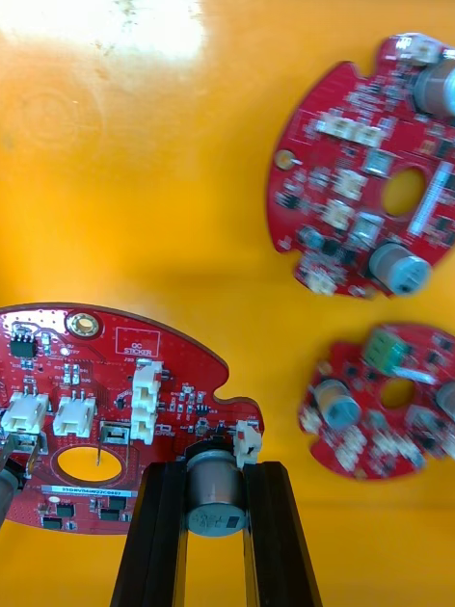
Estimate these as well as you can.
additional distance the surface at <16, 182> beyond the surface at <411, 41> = 0.027 m.
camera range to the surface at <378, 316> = 0.176 m.
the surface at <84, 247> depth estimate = 0.155 m.
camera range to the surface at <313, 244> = 0.141 m.
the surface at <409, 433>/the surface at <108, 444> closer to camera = The surface at <108, 444>.
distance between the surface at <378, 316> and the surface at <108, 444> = 0.127 m.
